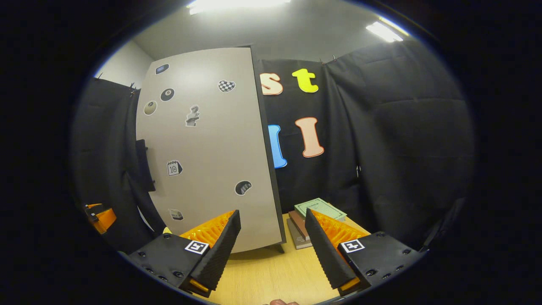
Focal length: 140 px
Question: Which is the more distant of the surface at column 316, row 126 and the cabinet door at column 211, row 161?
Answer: The surface at column 316, row 126

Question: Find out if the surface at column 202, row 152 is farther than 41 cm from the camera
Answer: No

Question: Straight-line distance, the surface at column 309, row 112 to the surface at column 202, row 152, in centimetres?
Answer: Around 81.0 cm

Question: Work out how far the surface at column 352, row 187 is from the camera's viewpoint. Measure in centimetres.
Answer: Around 83.1 cm

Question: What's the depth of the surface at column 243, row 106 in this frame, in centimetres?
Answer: Around 31.1 cm

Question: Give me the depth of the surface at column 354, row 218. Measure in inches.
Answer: Around 31.2 in

